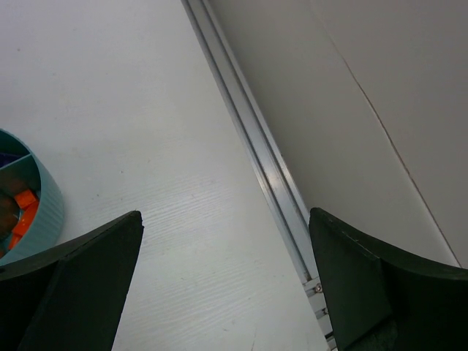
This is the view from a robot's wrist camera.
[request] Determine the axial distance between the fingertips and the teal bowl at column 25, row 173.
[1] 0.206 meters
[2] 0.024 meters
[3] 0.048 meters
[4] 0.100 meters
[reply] [4] 0.100 meters
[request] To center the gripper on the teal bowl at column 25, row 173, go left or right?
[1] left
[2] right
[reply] [1] left
